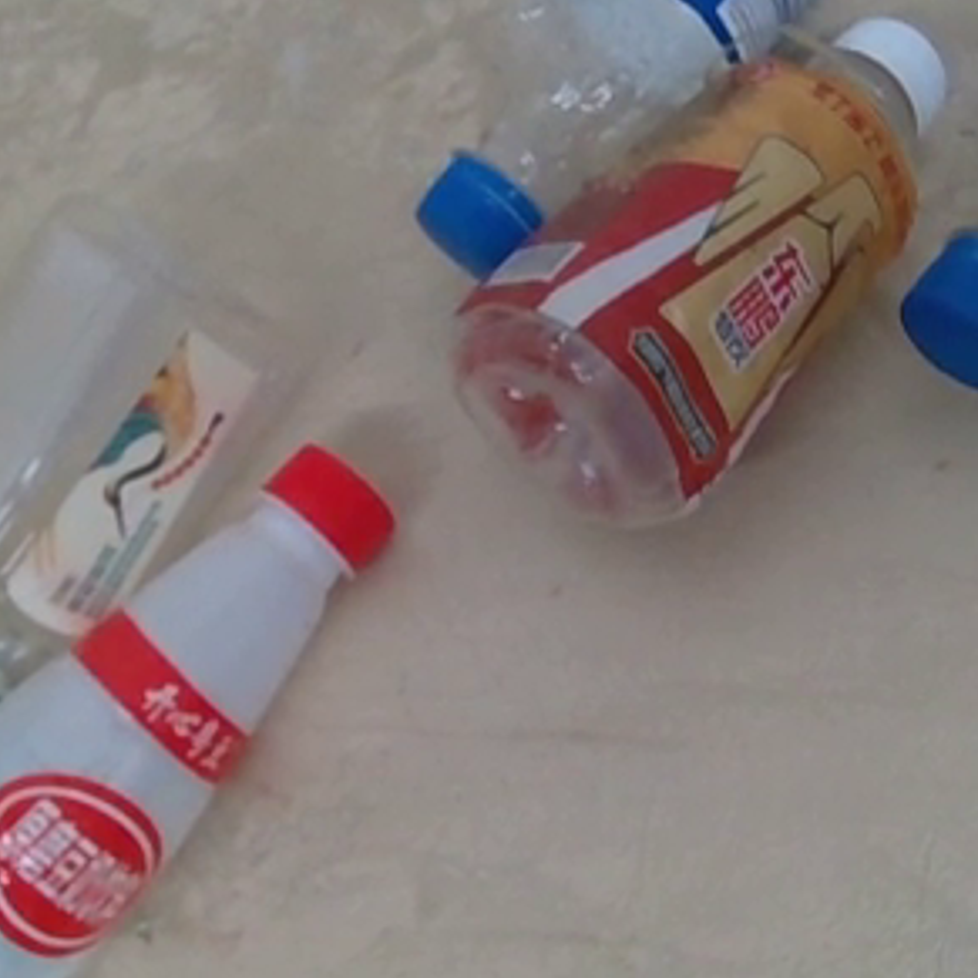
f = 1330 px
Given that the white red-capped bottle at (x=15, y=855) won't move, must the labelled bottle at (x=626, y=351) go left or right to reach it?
left
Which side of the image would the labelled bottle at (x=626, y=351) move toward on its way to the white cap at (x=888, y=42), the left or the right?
right
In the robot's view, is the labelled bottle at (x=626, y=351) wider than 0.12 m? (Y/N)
N
